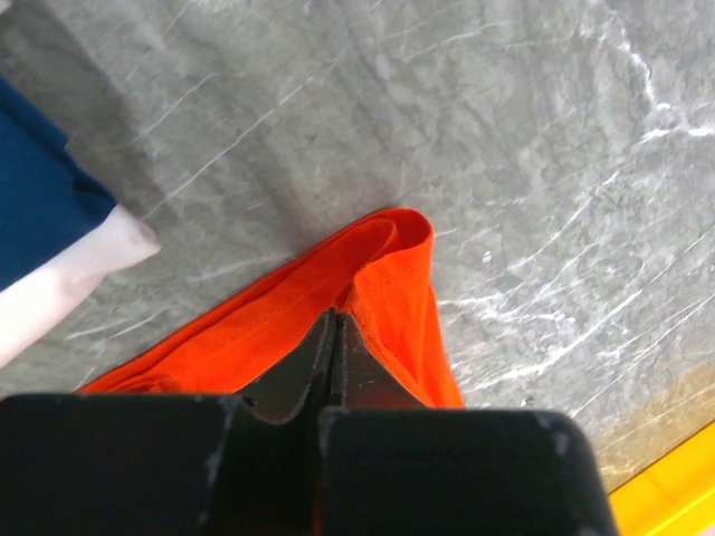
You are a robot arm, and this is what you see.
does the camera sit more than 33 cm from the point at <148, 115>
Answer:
No.
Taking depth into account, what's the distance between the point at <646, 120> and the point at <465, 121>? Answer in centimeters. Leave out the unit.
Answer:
12.1
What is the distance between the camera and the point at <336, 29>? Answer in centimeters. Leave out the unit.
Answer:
15.7
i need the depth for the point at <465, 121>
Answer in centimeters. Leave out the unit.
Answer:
19.8
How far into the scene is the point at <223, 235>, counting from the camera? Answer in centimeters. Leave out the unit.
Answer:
18.3
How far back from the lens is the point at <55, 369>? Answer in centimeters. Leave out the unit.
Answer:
18.7
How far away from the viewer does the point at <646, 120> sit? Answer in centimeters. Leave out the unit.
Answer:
24.1
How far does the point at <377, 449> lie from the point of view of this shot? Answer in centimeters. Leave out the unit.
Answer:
3.2
